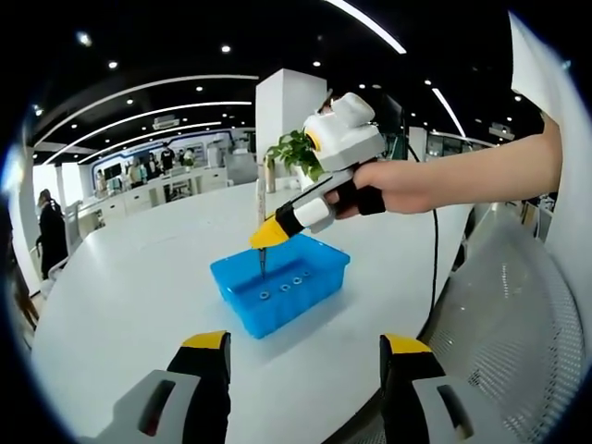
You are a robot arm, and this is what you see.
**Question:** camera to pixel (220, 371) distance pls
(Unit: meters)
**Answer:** 0.066m

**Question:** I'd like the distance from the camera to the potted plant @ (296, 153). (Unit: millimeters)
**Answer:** 688mm

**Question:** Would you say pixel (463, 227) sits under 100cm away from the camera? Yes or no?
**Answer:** Yes

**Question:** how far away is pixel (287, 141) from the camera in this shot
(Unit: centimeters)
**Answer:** 77.8cm

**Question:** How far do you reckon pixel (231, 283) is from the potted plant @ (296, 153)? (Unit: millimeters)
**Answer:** 578mm

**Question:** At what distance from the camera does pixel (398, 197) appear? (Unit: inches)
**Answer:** 7.3in

